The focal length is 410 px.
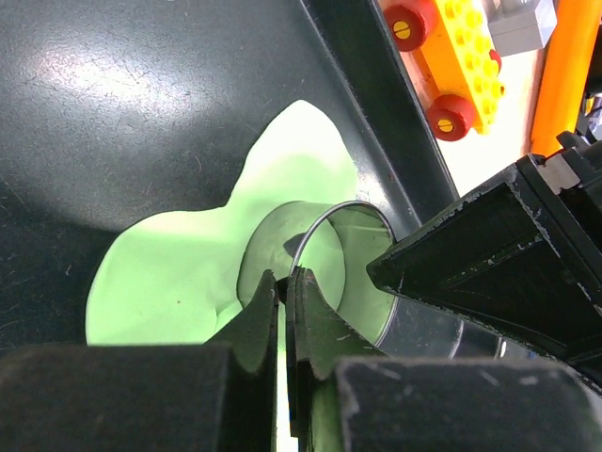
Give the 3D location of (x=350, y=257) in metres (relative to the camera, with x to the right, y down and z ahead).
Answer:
(0.025, 0.016, 0.207)

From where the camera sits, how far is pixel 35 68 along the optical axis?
0.118m

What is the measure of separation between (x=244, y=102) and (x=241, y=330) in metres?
0.107

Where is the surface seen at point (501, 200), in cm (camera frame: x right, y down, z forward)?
(6.8, -0.9, 14.0)

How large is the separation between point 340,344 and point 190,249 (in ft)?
0.285

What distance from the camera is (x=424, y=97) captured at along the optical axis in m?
0.251

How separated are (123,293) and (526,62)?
365 mm

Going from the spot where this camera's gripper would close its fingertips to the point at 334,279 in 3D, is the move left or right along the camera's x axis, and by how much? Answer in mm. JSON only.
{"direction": "right", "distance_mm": 21}

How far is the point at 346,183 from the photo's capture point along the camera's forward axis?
20.9 centimetres

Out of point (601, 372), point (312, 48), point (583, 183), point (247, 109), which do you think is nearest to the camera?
point (583, 183)

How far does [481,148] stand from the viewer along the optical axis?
1.007ft

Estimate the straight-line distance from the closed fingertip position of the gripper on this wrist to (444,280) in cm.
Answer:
6.3

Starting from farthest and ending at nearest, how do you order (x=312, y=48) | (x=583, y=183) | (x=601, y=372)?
(x=312, y=48), (x=601, y=372), (x=583, y=183)

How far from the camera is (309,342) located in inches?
3.34

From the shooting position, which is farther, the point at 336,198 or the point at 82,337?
the point at 336,198

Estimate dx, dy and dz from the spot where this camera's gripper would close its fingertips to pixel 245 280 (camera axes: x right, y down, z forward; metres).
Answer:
(-0.019, 0.003, 0.019)

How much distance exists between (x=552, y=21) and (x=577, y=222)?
0.250 m

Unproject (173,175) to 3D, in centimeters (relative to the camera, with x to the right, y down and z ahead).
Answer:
(-4.7, -1.9, 14.9)

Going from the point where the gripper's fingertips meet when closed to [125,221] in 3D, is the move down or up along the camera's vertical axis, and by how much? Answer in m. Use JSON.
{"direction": "up", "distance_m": 0.021}

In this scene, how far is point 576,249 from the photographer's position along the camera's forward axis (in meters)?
0.121

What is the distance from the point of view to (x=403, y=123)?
0.702 feet

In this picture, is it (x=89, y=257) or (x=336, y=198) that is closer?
(x=89, y=257)

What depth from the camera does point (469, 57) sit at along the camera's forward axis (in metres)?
0.226

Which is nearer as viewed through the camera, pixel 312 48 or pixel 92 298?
pixel 92 298

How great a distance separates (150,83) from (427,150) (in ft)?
0.478

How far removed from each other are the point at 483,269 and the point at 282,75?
0.115 metres

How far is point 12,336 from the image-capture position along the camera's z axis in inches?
4.70
